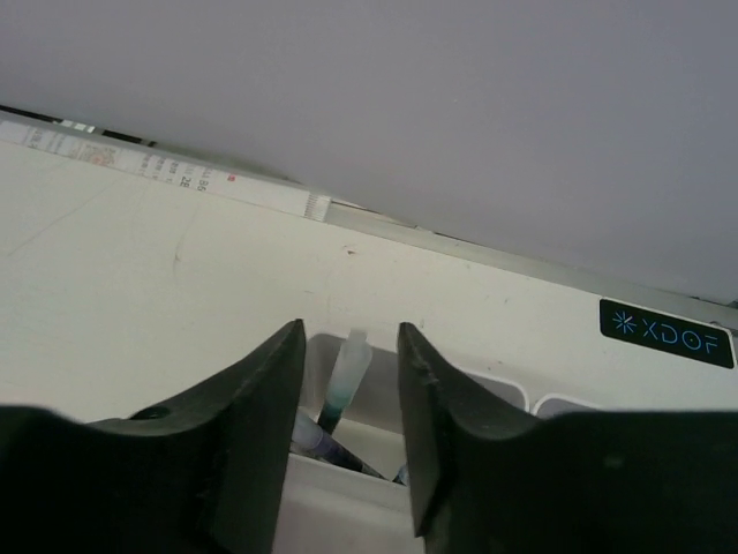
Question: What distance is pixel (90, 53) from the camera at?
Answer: around 33.3 cm

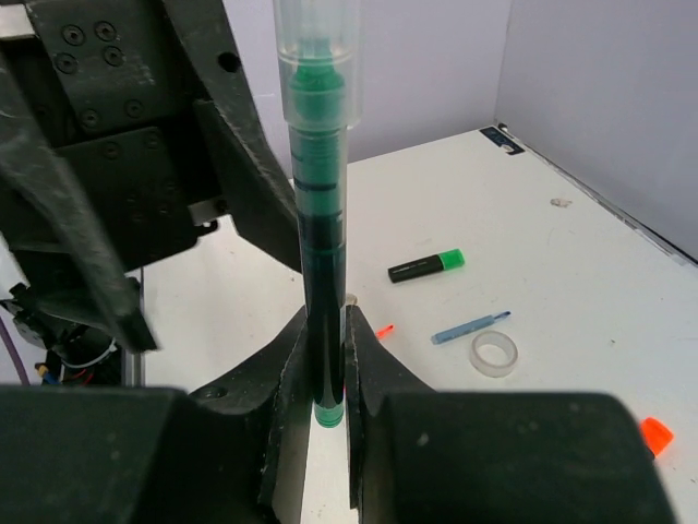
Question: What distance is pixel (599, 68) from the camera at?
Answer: around 63.9 cm

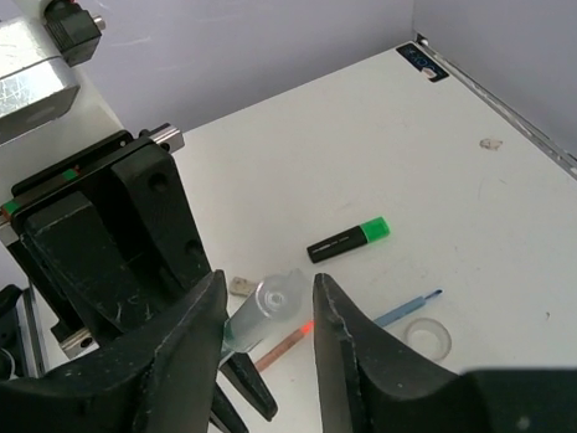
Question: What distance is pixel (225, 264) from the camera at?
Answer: around 61.8 cm

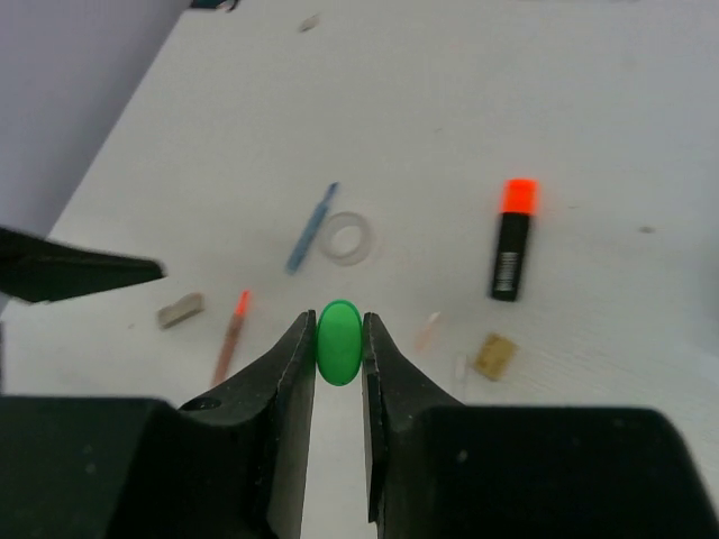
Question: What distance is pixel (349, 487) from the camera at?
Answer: around 36.0 cm

